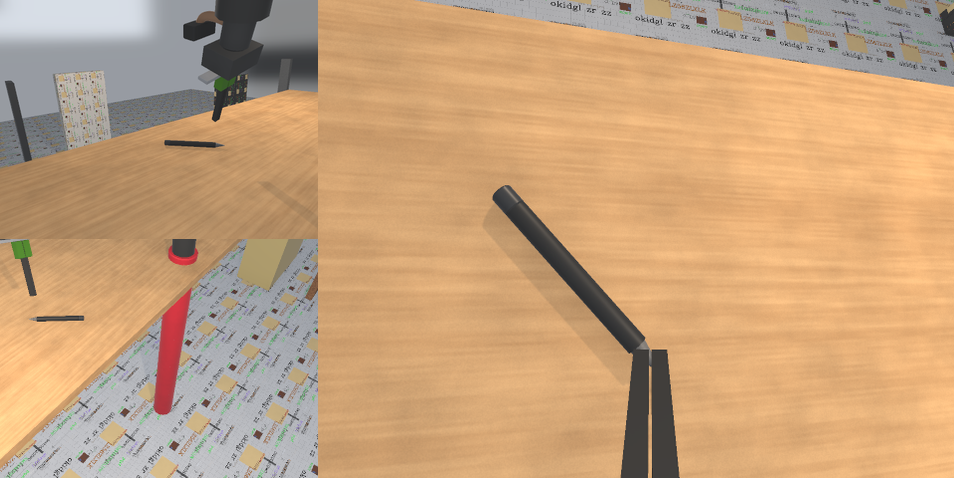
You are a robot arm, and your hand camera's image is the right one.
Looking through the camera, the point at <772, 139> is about 29.2 cm away.
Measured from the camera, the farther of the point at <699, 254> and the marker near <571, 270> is the point at <699, 254>.
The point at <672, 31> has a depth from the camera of 144.0 cm.
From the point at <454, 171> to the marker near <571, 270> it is 8.6 cm.
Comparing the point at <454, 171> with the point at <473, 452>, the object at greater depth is the point at <454, 171>.
